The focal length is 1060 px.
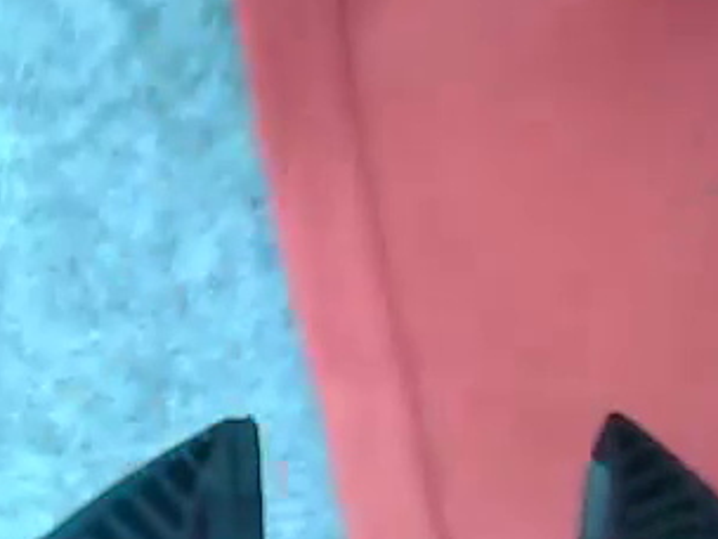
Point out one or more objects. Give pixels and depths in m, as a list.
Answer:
- red shirt (634,178): 0.171 m

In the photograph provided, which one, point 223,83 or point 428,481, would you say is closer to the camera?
point 223,83

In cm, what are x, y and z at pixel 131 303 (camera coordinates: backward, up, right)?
(-17.6, -0.6, -3.8)

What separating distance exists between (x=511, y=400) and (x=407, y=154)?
0.154ft

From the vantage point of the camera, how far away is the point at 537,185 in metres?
0.172

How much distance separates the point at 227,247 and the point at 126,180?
0.76 inches

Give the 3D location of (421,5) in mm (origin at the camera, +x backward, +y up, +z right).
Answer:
(-162, 40, 9)

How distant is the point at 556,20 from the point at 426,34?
0.065 feet

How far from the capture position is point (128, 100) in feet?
0.542

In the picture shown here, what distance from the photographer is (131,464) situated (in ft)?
0.608

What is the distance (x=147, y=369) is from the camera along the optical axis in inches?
7.07

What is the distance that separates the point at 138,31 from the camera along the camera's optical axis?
162 millimetres

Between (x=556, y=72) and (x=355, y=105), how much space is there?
0.103ft

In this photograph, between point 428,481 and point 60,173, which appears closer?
point 60,173

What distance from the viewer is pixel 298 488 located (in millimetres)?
188

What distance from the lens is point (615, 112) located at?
0.168m

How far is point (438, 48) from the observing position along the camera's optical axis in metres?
0.164
